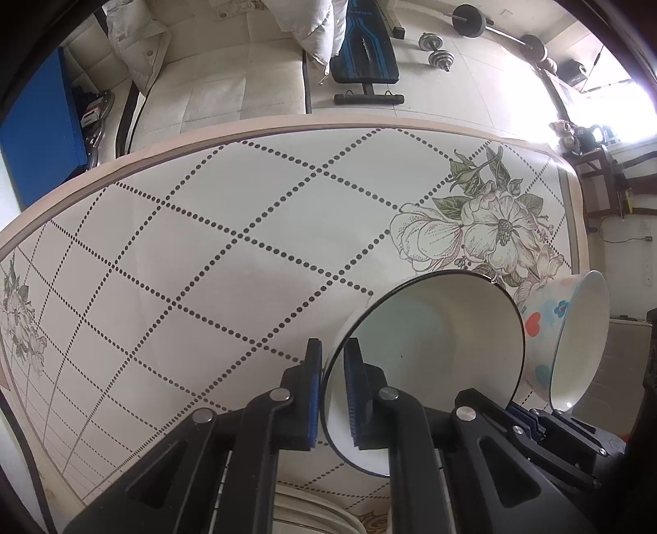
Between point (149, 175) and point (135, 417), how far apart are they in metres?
0.193

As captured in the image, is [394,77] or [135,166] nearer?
[135,166]

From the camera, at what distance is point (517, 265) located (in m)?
0.169

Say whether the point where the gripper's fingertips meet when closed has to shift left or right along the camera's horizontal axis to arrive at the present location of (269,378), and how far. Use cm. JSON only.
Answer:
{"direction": "left", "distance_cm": 3.9}

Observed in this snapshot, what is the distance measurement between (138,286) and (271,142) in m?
0.133

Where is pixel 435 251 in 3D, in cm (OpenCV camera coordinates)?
(7.1, -1.9, 15.9)

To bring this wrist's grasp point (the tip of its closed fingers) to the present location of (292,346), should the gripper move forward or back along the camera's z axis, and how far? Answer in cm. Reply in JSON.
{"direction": "forward", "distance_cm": 2.1}

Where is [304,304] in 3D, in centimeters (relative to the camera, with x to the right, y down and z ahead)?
(-1.6, 1.5, 15.1)

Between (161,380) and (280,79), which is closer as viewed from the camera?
(161,380)

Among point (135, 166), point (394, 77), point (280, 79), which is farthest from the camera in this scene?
point (394, 77)

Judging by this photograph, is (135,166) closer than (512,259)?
Yes

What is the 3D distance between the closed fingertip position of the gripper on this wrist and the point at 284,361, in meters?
0.039

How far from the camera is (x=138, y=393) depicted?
14.0cm

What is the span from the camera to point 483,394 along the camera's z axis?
0.126 meters

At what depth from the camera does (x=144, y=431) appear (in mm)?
141

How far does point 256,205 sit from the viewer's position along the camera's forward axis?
0.144 meters

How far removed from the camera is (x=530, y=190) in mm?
168

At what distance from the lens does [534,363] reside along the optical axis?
0.428ft

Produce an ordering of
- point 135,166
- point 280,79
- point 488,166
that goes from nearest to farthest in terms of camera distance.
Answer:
point 135,166
point 488,166
point 280,79

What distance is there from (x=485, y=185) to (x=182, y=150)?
0.229m

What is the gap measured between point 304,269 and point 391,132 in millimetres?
113

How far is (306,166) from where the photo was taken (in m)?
0.146

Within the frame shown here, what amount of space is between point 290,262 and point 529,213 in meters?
0.210

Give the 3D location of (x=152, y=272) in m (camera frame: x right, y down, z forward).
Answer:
(-0.119, -0.004, 0.138)

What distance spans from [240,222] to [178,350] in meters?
0.095

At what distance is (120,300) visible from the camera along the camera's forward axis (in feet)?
0.444

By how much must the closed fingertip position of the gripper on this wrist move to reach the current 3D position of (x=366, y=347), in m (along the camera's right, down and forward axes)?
(0.022, 0.007, 0.017)
